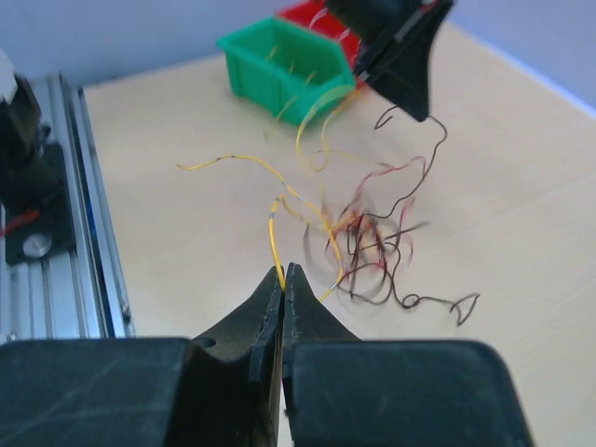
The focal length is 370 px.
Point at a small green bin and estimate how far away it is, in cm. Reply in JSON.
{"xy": [267, 64], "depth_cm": 49.6}
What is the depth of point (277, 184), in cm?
47.3
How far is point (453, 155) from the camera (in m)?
0.504
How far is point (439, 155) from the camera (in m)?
0.503
